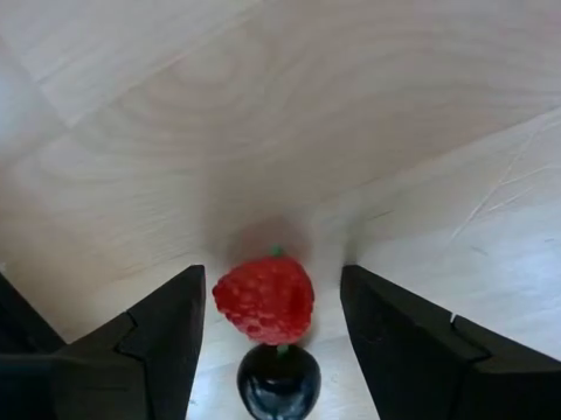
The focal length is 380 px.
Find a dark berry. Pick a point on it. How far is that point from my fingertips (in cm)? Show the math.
Where the fingertips would meet: at (265, 280), depth ≈ 11.0 cm
Dark berry: at (278, 382), depth ≈ 11.4 cm
Ahead = object depth − fingertip depth = 11.4 − 11.0 = 0.4 cm
Right of the fingertips ≈ 0.5 cm
Down from the fingertips ≈ 3.2 cm
Total distance = √(ahead² + right² + down²) = √(0.4² + 0.5² + 3.2²) = 3.3 cm
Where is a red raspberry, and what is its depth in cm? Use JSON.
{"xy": [264, 299], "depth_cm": 10.1}
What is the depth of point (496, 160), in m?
0.09
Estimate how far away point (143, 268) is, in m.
0.12
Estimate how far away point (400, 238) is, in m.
0.10
